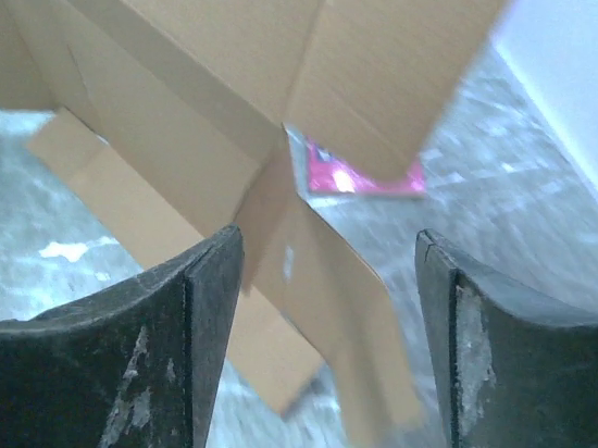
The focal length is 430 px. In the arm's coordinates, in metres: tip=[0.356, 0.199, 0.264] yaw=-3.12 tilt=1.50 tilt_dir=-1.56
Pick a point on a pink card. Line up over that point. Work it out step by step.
Pink card: at (331, 175)
Going straight down, the gripper lands at: (299, 373)
Error right in the image ≈ 0.023 m
Error up in the image ≈ 0.213 m
Image right, in the arm's axes = (cos(yaw), sin(yaw)) = (cos(-3.12), sin(-3.12)) = (-1.000, -0.022)
Image up, in the arm's axes = (-sin(yaw), cos(yaw)) = (0.022, -1.000)
Move = error right × image right + error up × image up = 0.023 × (-1.000, -0.022) + 0.213 × (0.022, -1.000) = (-0.018, -0.214) m
Goal = tip + move = (0.356, 0.199) + (-0.018, -0.214) = (0.338, -0.015) m
Length of the move = √((-0.018)² + (-0.214)²) = 0.215 m
Lined up to begin with (within 0.02 m)? 0.215 ≥ 0.02, so no
